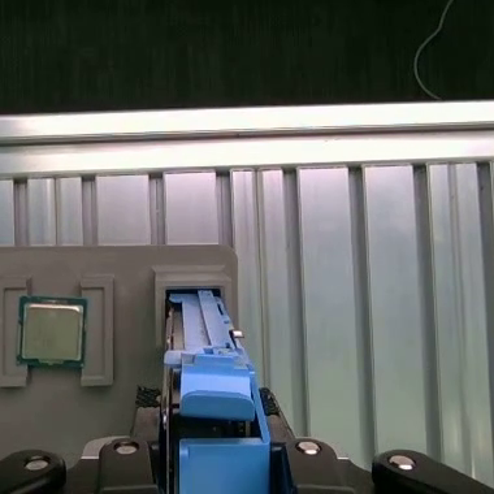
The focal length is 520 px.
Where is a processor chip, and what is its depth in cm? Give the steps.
Position in the image: (51, 341)
Edges: (51, 365), (53, 297)
Size in pixels = √((53 - 51)² + (365 - 297)²) = 68 px
Actual size ≈ 3.6 cm
Distance = focal length · actual size / size in pixels = 520 · 3.6 / 68 = 27.5 cm
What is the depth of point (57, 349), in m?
0.28
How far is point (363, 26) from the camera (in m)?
1.16
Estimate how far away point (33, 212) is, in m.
0.30
